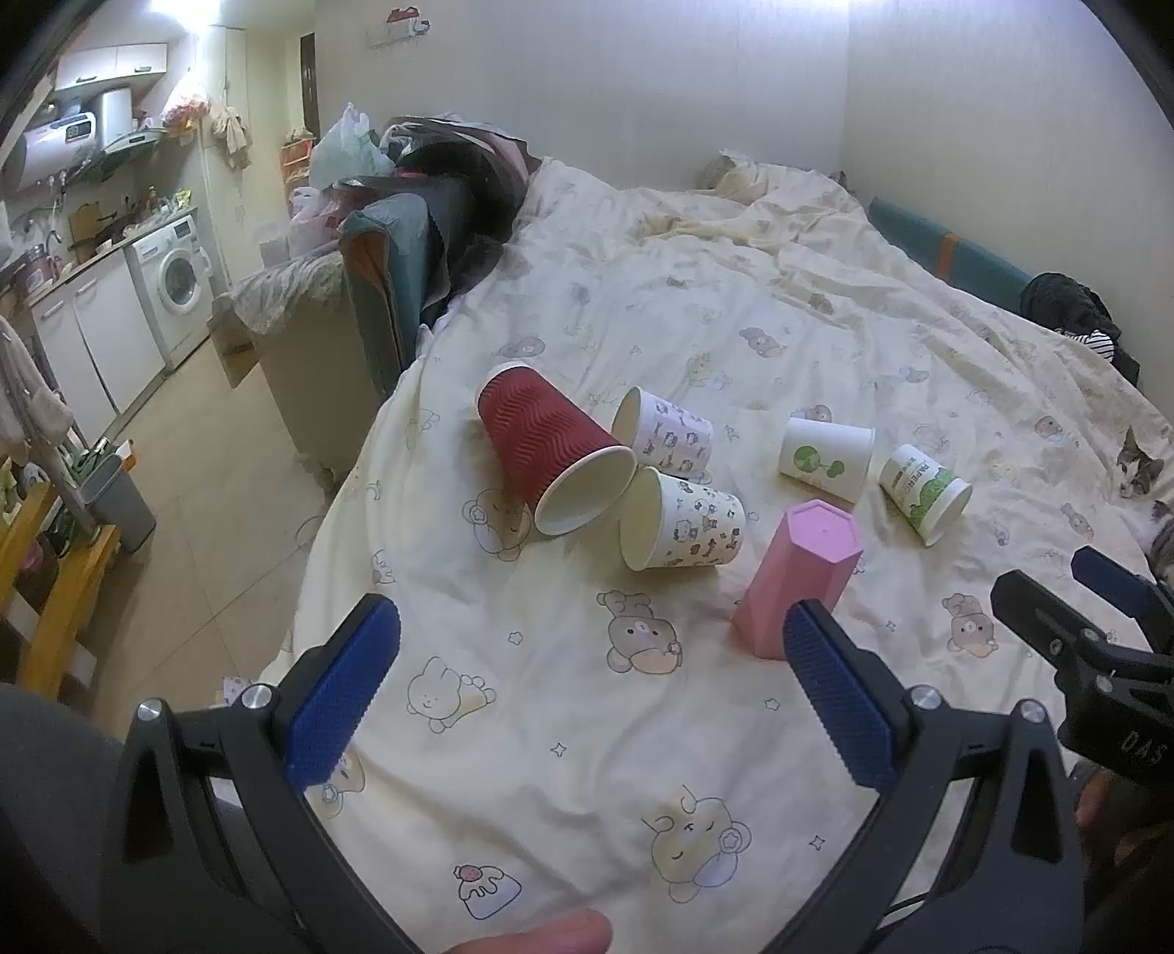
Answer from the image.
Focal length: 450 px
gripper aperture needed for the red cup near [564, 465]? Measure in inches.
3.0 inches

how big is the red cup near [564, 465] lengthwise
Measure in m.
0.135 meters end to end.

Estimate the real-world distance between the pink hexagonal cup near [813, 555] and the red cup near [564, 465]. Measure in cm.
~16.3 centimeters

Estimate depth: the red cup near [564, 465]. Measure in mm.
The red cup near [564, 465] sits about 293 millimeters away.

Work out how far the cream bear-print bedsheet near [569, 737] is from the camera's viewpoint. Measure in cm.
Approximately 22.0 centimeters.

